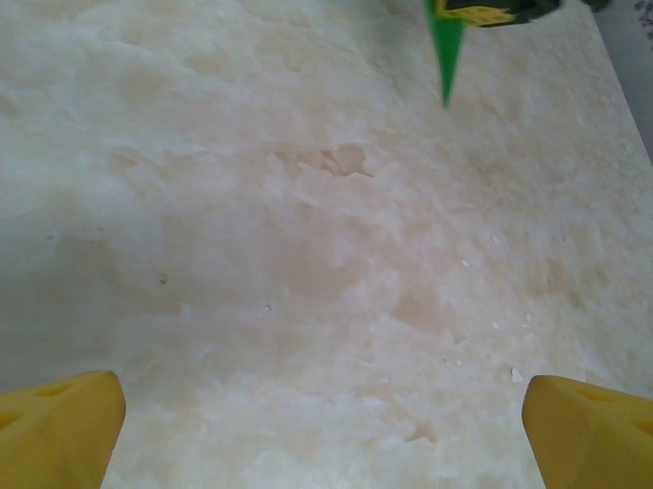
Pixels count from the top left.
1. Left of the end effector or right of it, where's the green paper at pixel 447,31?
right
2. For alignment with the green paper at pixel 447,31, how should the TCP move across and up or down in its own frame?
right: 9.0 centimeters, up: 8.7 centimeters
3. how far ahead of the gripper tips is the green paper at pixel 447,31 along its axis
~26.2 centimeters
